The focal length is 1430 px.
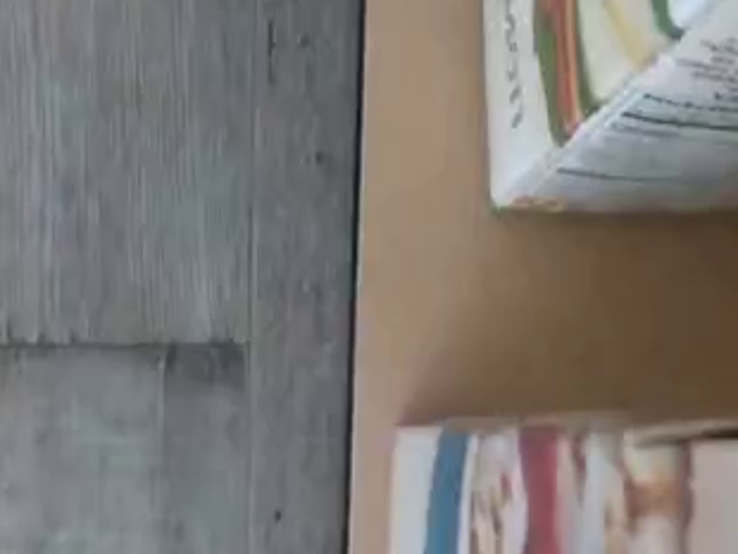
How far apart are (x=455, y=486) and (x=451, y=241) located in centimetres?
11.6

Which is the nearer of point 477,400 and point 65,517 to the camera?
point 477,400

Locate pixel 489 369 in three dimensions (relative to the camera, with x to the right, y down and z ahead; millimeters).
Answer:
(27, 21, 323)

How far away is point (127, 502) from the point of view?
395 mm

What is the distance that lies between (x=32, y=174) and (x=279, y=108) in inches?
2.75

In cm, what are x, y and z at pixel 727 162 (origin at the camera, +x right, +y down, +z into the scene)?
(6.4, -2.0, 25.2)

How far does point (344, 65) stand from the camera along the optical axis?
0.412 meters

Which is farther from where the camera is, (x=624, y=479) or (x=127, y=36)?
(x=127, y=36)

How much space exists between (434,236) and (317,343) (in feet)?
0.280

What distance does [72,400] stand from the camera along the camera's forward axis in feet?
1.306

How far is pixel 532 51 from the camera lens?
0.261m

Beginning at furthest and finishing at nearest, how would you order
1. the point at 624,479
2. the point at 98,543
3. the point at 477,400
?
1. the point at 98,543
2. the point at 477,400
3. the point at 624,479

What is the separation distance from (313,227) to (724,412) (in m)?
0.136

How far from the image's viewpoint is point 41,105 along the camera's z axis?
0.408m

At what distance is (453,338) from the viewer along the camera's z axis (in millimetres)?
324

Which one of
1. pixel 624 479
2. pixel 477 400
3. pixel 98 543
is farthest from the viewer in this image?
pixel 98 543

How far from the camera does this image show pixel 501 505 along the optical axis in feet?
0.616

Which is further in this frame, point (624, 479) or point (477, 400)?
point (477, 400)

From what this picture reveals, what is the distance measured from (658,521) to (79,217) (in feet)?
0.995

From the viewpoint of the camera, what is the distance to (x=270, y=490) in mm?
398

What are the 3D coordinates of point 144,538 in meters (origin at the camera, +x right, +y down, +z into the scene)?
(-0.060, 0.070, 0.395)

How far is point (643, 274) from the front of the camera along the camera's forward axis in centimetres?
32.6

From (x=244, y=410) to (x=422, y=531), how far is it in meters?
0.160
